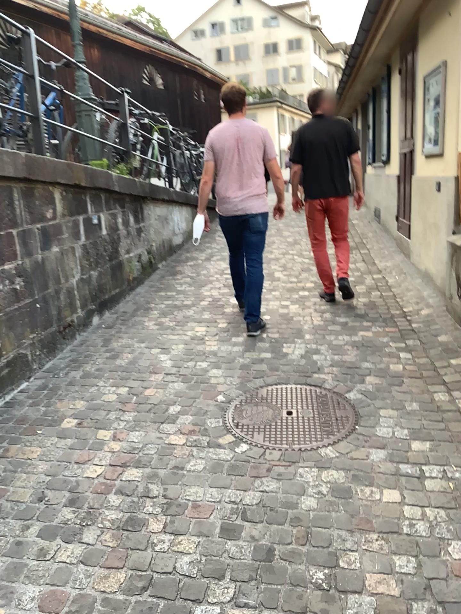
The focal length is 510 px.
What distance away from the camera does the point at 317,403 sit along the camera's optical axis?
2.94 metres

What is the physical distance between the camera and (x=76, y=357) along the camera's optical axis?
377cm

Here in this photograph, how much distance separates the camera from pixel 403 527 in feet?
6.47

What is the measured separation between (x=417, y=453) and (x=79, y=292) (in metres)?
2.91

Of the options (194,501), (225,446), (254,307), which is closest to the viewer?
(194,501)

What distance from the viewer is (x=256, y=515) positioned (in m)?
2.08

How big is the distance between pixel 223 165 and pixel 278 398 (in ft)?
5.89

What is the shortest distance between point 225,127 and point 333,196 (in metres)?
1.18

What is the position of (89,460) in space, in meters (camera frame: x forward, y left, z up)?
(2.51, 0.70, -0.76)

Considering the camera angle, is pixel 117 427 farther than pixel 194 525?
Yes

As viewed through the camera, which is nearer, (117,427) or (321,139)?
(117,427)

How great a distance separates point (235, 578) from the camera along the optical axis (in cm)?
178

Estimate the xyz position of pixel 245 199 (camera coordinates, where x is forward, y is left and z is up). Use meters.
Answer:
(3.85, -0.10, 0.80)

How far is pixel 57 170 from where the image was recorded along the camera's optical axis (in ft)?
12.4

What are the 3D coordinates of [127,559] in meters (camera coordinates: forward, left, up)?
(1.90, 0.39, -0.94)

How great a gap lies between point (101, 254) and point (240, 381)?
2162 mm

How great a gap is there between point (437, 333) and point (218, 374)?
1.67 metres

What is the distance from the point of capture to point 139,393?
3.18 meters

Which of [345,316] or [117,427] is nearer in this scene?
[117,427]

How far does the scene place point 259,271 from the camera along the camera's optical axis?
4105mm

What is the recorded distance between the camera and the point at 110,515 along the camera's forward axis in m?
2.13

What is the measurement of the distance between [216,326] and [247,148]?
4.69 feet

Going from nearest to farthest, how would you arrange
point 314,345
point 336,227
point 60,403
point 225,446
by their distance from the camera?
point 225,446
point 60,403
point 314,345
point 336,227
